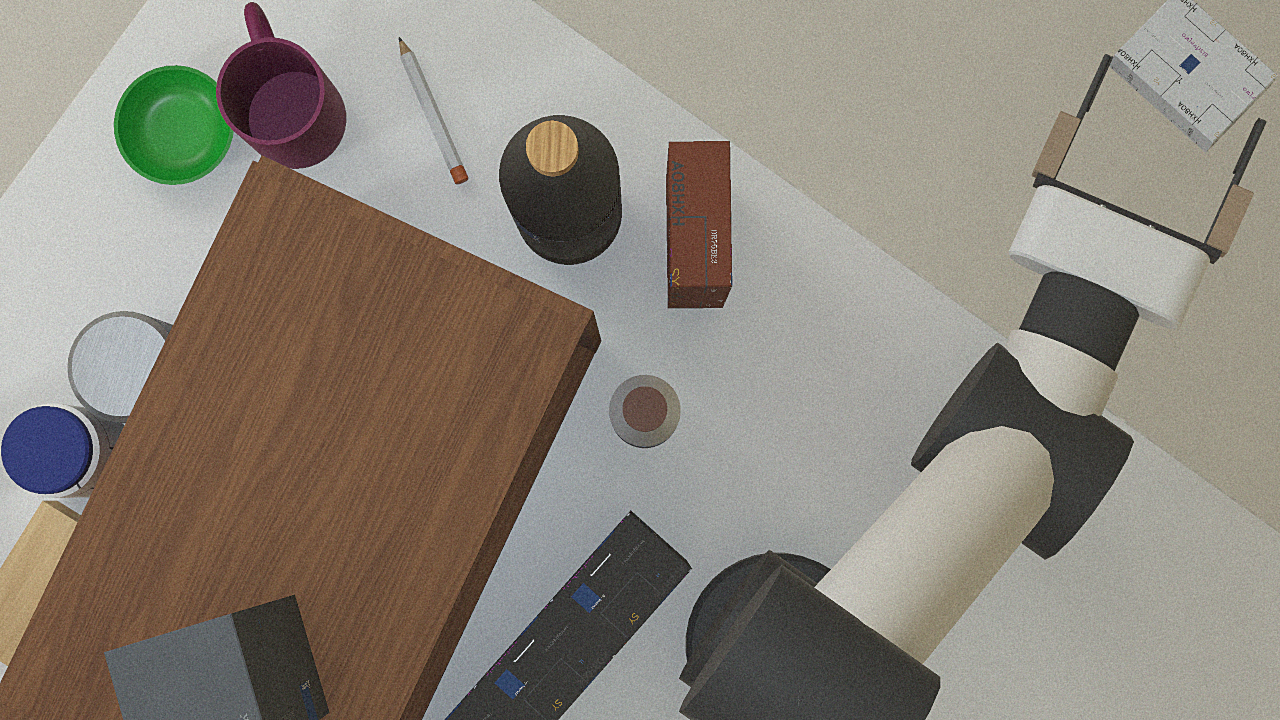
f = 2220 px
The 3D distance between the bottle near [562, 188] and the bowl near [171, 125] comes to 38 centimetres.
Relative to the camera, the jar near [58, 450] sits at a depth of 144 centimetres.
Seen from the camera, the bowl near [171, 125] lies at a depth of 158 centimetres.
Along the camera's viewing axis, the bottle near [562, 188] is 134 centimetres out.
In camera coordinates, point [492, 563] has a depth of 155 centimetres.
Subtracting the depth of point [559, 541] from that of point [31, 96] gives 93 centimetres.
